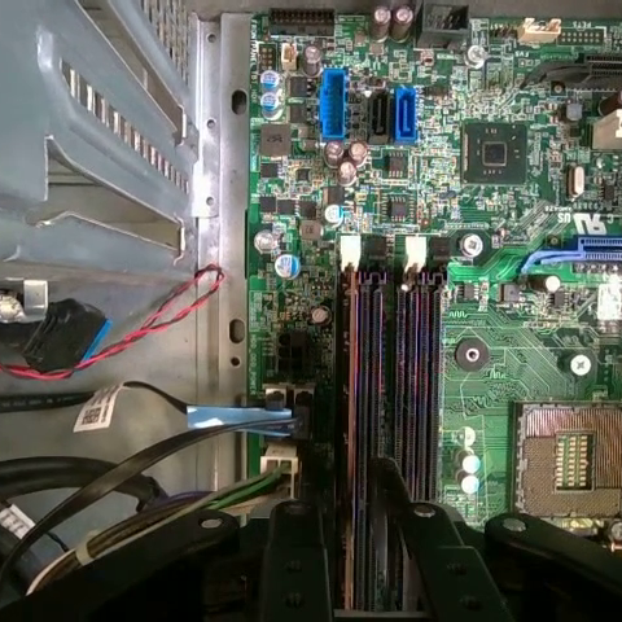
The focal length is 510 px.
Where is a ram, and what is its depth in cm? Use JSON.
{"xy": [351, 415], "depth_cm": 17.3}
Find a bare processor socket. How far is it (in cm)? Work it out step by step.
Position in the image: (578, 459)
Opposite edges: (573, 516), (575, 404)
Span in pixels = sqrt((575 - 573)^2 + (516 - 404)^2) = 112 px
Real span ≈ 4.2 cm
Distance = focal length * real span / span in pixels = 510 * 4.2 / 112 = 19.1 cm
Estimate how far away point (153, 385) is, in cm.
19.5
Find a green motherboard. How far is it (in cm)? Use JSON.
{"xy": [520, 325], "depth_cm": 18.5}
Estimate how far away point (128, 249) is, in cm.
12.0
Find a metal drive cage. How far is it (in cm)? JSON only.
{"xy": [55, 117], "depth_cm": 8.0}
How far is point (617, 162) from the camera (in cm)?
18.3
